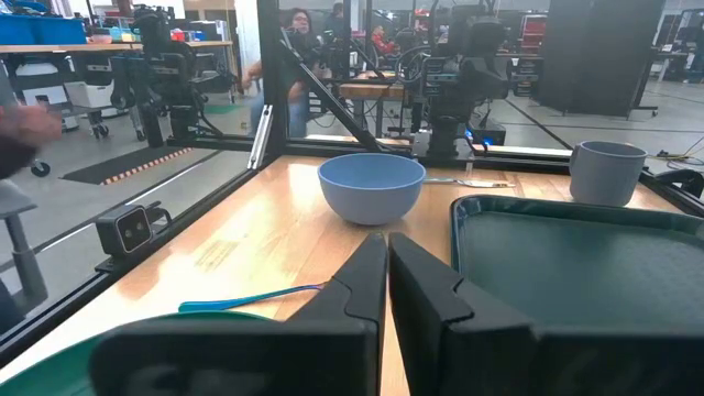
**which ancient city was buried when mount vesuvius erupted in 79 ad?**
pompeii

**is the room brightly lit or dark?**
brightly lit

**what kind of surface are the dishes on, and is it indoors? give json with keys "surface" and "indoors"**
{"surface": "light wooden tabletop", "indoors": true}

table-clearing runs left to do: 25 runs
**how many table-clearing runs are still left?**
there are 25 runs left to do.

**Determine whether the tray at pixel <582, 264> is within 50 cm of the end-effector fingertips. Return a boolean.**
true

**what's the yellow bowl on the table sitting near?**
the bowl is blue, not yellow; it's near a knife

